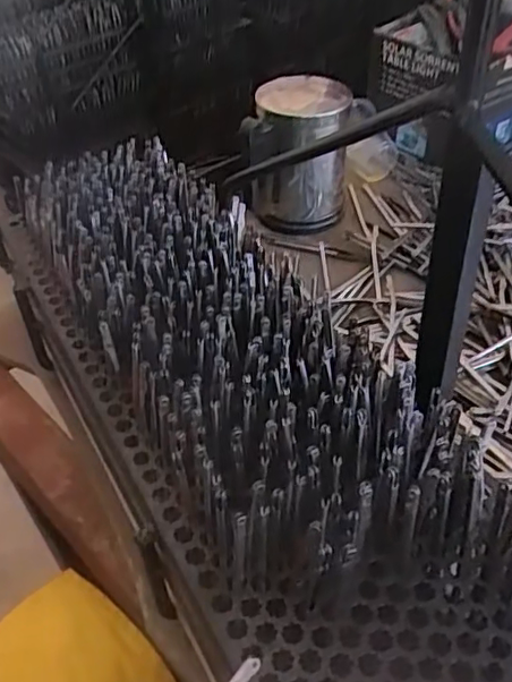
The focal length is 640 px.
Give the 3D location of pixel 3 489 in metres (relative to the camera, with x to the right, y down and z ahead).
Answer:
(-0.395, 0.233, 0.989)

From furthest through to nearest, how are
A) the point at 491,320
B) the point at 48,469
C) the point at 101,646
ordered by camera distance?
the point at 491,320 > the point at 48,469 > the point at 101,646

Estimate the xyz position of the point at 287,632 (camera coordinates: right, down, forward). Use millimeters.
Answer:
(12, 111, 242)

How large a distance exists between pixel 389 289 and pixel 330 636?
12.00 inches

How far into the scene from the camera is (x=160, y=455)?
0.306 metres

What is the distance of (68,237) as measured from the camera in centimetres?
38.4

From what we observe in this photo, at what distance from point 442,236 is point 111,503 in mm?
257

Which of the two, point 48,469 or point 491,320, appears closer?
point 48,469

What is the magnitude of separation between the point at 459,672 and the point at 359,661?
0.035 metres

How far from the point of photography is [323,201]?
1.880 feet

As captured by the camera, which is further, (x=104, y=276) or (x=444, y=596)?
(x=104, y=276)

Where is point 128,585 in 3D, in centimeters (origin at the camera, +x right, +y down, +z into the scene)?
(-7.3, 13.9, 36.1)

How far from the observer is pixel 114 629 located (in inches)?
14.83

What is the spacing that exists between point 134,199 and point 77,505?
0.198 metres

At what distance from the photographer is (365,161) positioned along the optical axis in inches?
23.60

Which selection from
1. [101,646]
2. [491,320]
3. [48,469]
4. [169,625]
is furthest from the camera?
[491,320]

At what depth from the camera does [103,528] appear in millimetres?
389

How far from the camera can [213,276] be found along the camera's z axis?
33.9 cm

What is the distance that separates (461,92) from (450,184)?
0.108 ft

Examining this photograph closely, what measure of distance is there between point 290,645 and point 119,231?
10.57 inches

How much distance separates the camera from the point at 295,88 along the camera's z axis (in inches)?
20.93

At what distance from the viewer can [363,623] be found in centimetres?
24.4

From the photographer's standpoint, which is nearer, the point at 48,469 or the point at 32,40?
the point at 48,469
